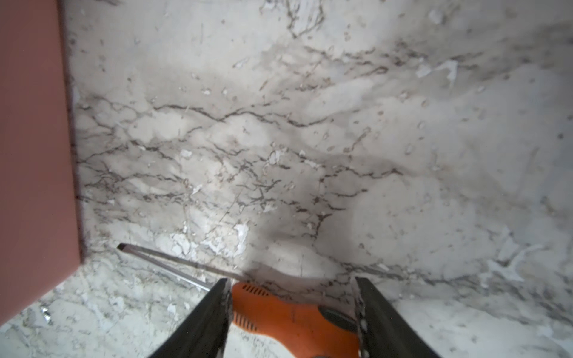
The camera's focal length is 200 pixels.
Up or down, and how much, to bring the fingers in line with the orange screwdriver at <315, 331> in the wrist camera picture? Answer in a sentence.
That's 0.004 meters down, gripper frame.

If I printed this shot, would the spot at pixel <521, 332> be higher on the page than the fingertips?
No.

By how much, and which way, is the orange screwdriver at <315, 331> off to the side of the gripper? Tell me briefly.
0.011 meters right.

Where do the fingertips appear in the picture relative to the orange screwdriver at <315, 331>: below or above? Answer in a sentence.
In the picture, the fingertips are above the orange screwdriver at <315, 331>.

